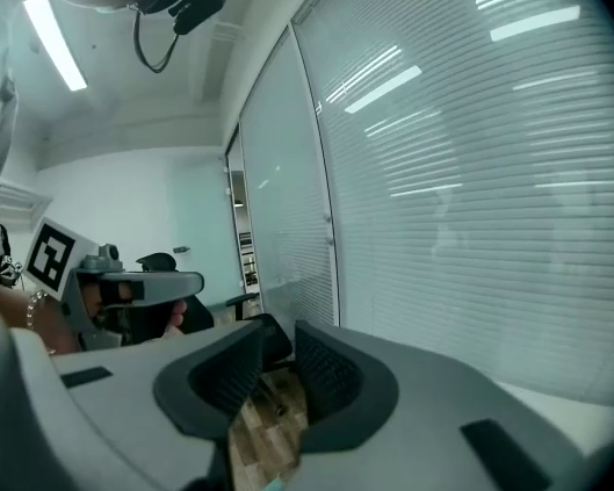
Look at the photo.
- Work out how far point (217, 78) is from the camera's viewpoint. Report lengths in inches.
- 68.1 in
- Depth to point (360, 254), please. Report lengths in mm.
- 663 mm
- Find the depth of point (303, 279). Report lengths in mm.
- 1005 mm
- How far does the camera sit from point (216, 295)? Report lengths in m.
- 2.233 m
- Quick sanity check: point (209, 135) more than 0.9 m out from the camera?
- Yes
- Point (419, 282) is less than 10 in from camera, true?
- No
